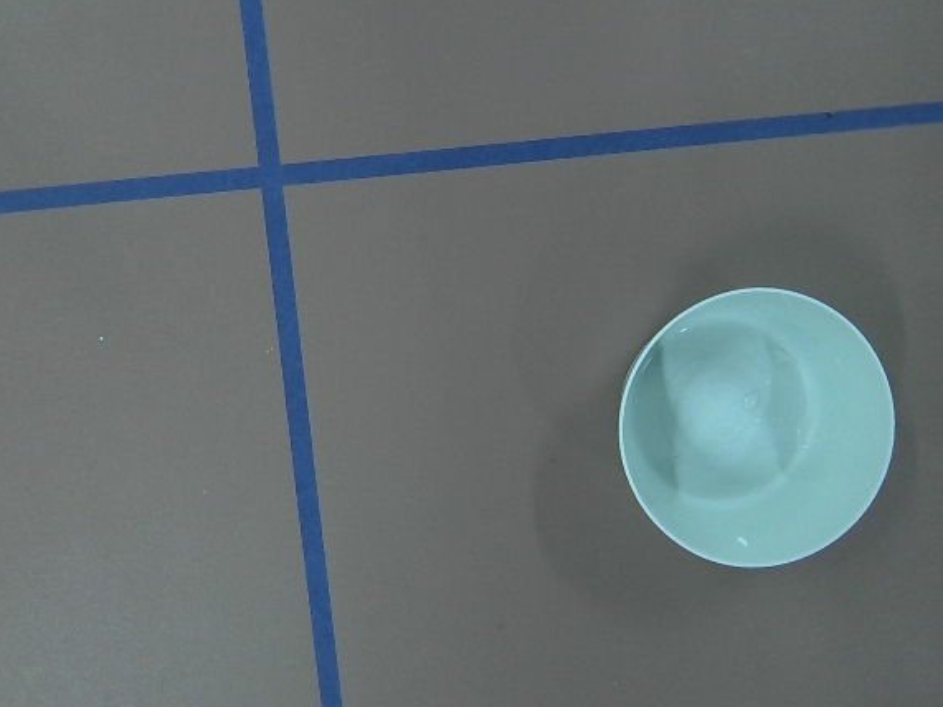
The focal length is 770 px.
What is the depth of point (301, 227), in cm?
36.4
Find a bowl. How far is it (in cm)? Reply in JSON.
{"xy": [755, 418], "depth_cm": 37.5}
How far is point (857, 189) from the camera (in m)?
0.375
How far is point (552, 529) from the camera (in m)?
0.377
